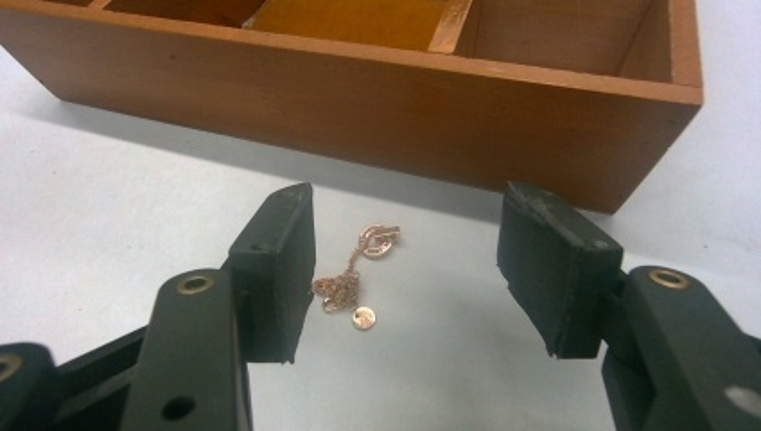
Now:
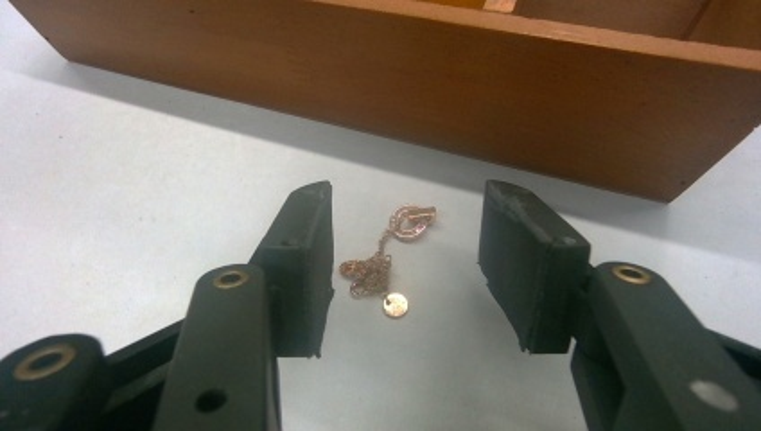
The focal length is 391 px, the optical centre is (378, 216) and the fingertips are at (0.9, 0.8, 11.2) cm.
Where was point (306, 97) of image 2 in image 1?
[280, 129]
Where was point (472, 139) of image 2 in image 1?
[431, 162]
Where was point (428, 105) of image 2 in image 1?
[388, 133]
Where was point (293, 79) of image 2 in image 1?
[267, 114]
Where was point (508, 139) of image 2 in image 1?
[463, 161]
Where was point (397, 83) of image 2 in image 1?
[359, 115]
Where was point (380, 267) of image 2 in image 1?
[349, 284]
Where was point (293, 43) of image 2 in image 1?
[264, 83]
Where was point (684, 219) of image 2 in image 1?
[627, 229]
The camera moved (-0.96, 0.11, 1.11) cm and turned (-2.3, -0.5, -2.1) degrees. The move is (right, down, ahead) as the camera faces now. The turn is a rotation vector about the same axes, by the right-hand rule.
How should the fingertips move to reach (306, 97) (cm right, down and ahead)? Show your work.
Match in image 1: (280, 129)
Lens distortion: small
With the camera's turn undone = (280, 129) rotated by (2.3, 0.5, 2.1) degrees = (286, 109)
Shift in x = 286 - 306 = -20 px
Pixels from centre = 286 - 378 = -92 px
Depth = (focal length * move right - pixels from centre * move ahead) / shift = (391 * (-0.96) - (-92) * 1.11) / (-20) = (-375.36 - (-102.12)) / (-20) = -273.24 / (-20) = 13.7 cm
Right of the camera = (x - centre x) * depth / focal length = (306 - 378) * 13.7 / 391 = -2.5 cm
Down from the camera = (y - centre y) * depth / focal length = (97 - 216) * 13.7 / 391 = -4.2 cm
From the fingertips = (right, down, depth) - fingertips = (-2.5, -4.2, 13.7) - (0.9, 0.8, 11.2) = (-3.4, -5.0, 2.5) cm
Between the fingers? no
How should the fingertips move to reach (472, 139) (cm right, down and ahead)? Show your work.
Match in image 1: (431, 162)
Lens distortion: small
With the camera's turn undone = (431, 162) rotated by (2.3, 0.5, 2.1) degrees = (437, 148)
Shift in x = 437 - 472 = -35 px
Pixels from centre = 437 - 378 = 59 px
Depth = (focal length * move right - pixels from centre * move ahead) / shift = (391 * (-0.96) - 59 * 1.11) / (-35) = (-375.36 - 65.49) / (-35) = -440.85 / (-35) = 12.6 cm
Right of the camera = (x - centre x) * depth / focal length = (472 - 378) * 12.6 / 391 = 3.0 cm
Down from the camera = (y - centre y) * depth / focal length = (139 - 216) * 12.6 / 391 = -2.5 cm
From the fingertips = (right, down, depth) - fingertips = (3.0, -2.5, 12.6) - (0.9, 0.8, 11.2) = (2.1, -3.3, 1.4) cm
Between the fingers? no
